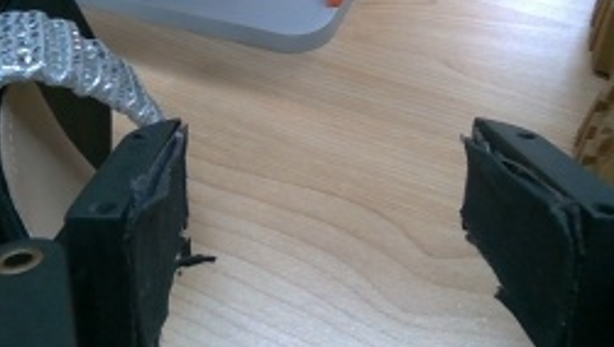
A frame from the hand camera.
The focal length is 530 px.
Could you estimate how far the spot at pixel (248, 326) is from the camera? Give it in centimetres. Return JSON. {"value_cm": 19.8}
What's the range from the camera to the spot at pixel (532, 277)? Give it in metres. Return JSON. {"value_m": 0.084}
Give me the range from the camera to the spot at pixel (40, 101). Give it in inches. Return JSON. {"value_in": 6.8}
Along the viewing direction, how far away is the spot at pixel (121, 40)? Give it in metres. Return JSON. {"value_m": 0.298}
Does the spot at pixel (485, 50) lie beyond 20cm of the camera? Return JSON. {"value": true}
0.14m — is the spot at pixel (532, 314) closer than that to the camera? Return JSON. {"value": true}
